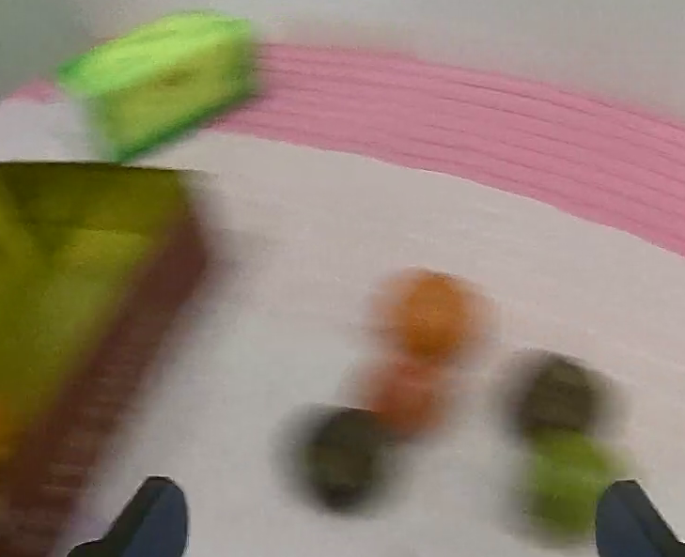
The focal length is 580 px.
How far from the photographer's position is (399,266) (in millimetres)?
279

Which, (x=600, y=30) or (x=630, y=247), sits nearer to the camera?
(x=630, y=247)

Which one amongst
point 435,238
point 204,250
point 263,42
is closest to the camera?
point 204,250

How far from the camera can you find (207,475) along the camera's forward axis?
0.210 meters

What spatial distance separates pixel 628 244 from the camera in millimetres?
278

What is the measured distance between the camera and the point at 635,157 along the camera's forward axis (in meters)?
0.332

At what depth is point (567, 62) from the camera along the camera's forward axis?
382mm

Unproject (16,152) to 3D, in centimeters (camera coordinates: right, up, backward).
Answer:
(-27.1, 10.8, -42.0)

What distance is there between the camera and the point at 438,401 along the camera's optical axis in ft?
0.654

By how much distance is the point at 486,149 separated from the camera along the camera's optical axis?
13.60 inches

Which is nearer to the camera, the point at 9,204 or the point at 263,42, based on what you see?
the point at 9,204

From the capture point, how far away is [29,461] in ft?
0.555

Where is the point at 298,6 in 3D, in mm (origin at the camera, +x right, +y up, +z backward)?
(-42, 237, -466)

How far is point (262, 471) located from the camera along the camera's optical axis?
0.209 m

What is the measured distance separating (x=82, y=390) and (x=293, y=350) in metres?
0.093

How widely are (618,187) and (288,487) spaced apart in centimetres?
25.0

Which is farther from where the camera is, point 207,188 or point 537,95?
point 537,95

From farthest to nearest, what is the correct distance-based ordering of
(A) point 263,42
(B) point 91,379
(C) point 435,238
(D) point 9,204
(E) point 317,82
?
(A) point 263,42 → (E) point 317,82 → (D) point 9,204 → (C) point 435,238 → (B) point 91,379

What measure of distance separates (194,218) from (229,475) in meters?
0.115

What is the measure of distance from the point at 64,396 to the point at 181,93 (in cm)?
25.4

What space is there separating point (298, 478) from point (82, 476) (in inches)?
3.33

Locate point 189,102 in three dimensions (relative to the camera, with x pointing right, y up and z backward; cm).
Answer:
(-10.8, 12.3, -38.4)

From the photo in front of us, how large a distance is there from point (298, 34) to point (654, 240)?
35.1 cm
